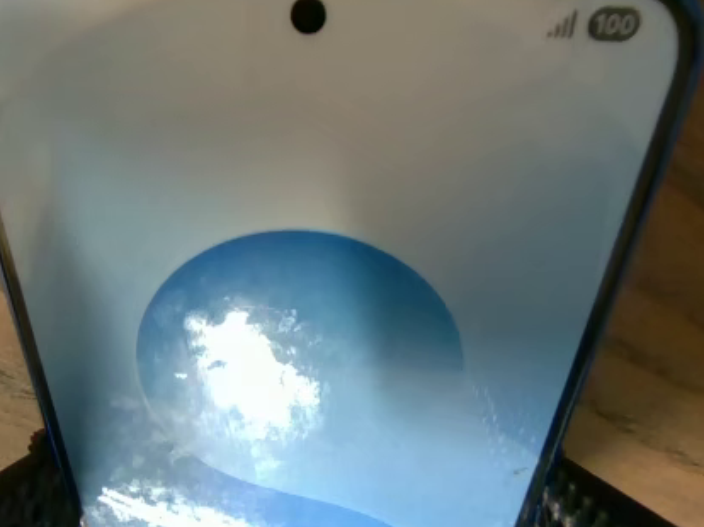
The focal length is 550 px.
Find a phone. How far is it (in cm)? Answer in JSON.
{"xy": [317, 172], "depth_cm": 6.4}
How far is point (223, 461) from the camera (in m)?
0.085
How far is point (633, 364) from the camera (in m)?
0.082
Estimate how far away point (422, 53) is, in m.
0.058
